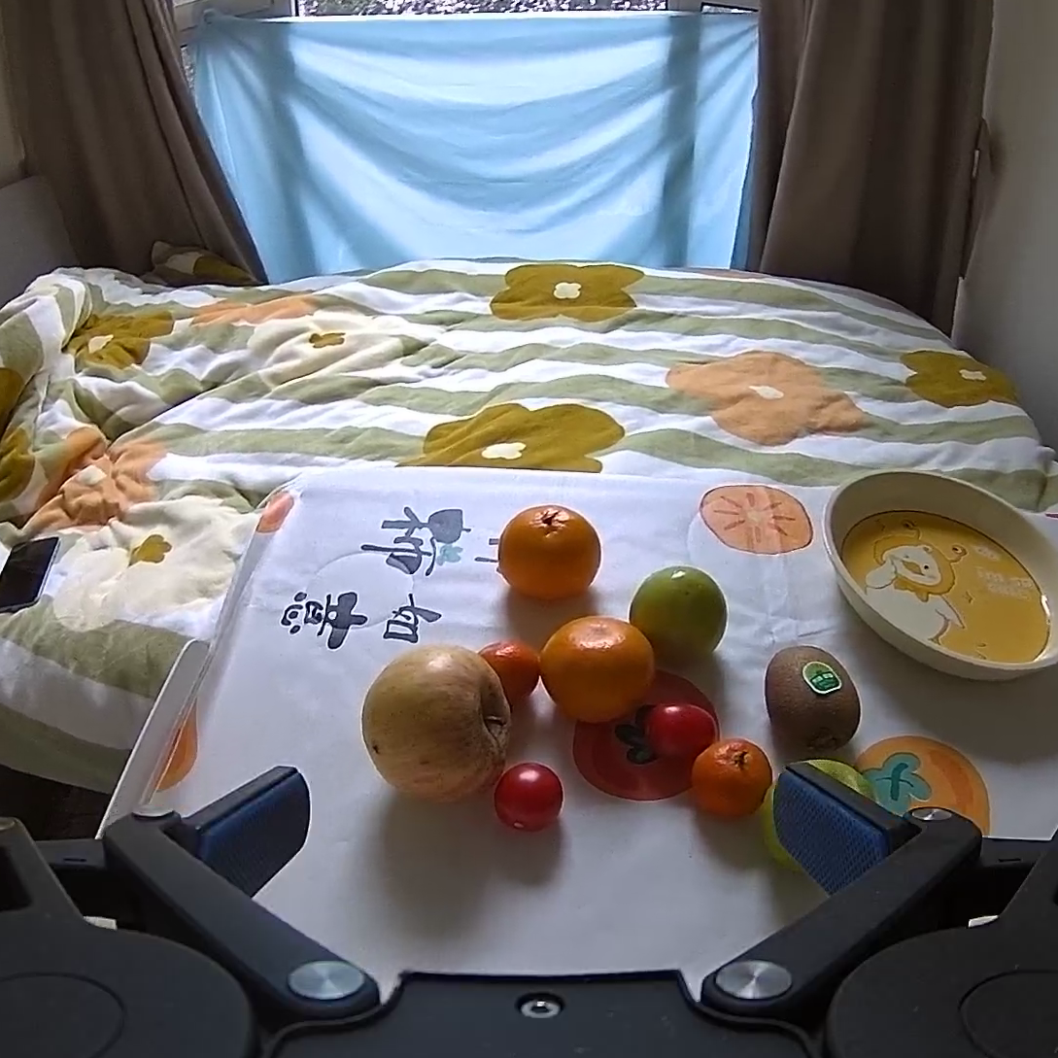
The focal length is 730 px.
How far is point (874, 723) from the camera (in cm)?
37.2
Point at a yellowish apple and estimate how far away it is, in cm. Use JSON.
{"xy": [435, 720], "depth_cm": 30.6}
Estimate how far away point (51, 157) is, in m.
1.191
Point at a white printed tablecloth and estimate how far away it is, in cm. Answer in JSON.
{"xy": [630, 904], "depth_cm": 30.4}
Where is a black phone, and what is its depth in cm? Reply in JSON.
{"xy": [20, 573], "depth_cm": 74.2}
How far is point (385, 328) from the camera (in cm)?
116.2
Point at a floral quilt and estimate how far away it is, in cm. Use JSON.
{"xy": [456, 372], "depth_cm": 107.7}
